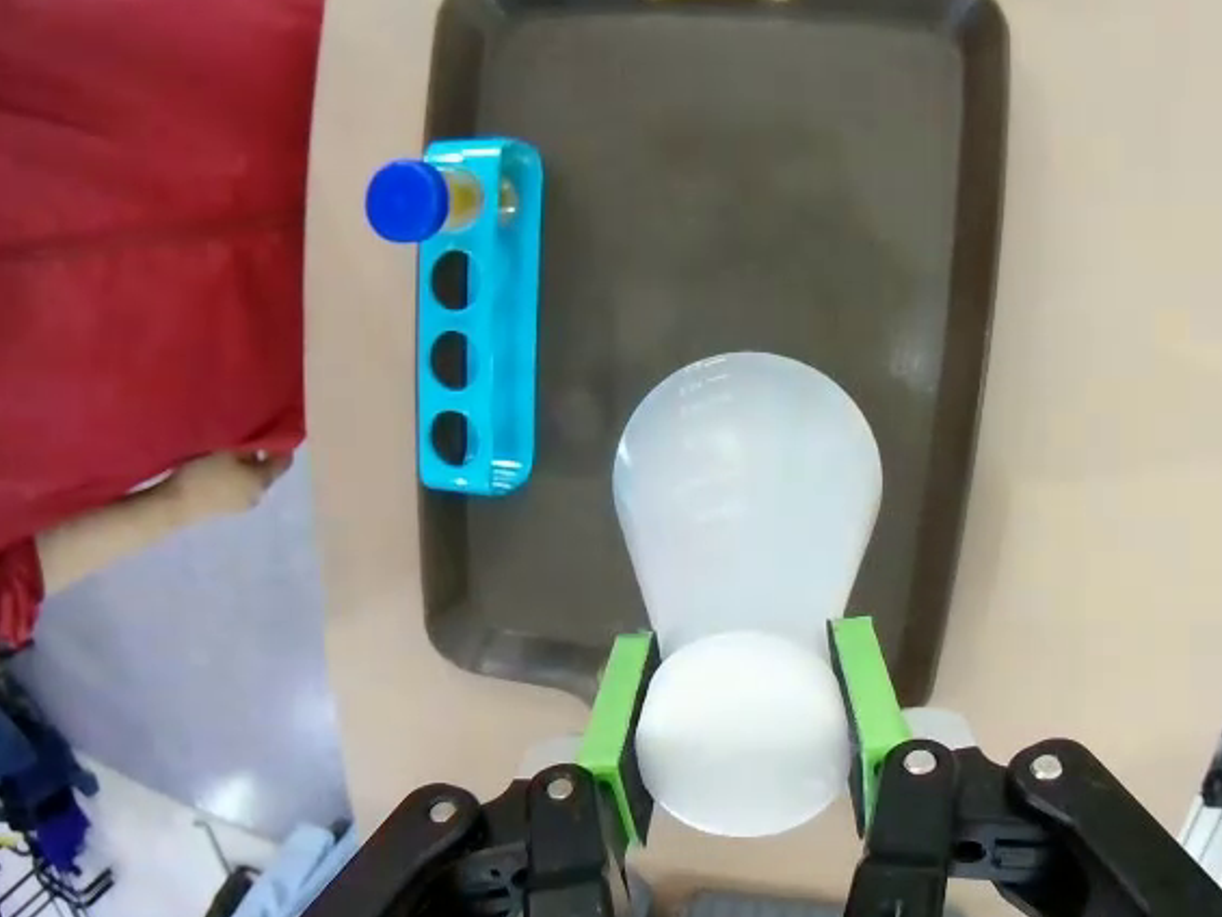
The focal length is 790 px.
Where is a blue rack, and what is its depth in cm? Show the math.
Position in the image: (481, 319)
Opposite edges: (472, 496), (484, 139)
Size in the image = √((484 − 472)² + (496 − 139)²) = 357 px
Actual size ≈ 17.3 cm
Depth = focal length × actual size / size in the image = 790 × 17.3 / 357 = 38.3 cm
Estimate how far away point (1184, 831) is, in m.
0.559
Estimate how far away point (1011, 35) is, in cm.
33.5
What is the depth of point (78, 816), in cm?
205.9
